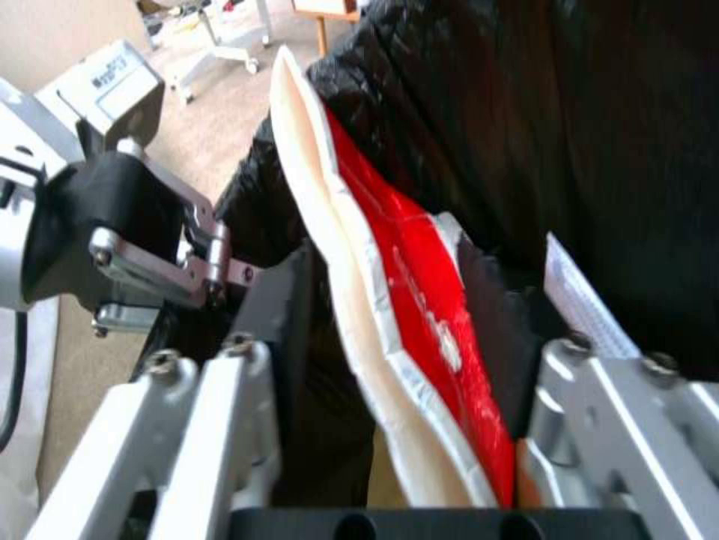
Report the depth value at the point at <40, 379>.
78.1 cm
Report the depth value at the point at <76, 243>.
14.2 cm
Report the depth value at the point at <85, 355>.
85.5 cm
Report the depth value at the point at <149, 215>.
14.8 cm
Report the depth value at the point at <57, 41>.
285.6 cm
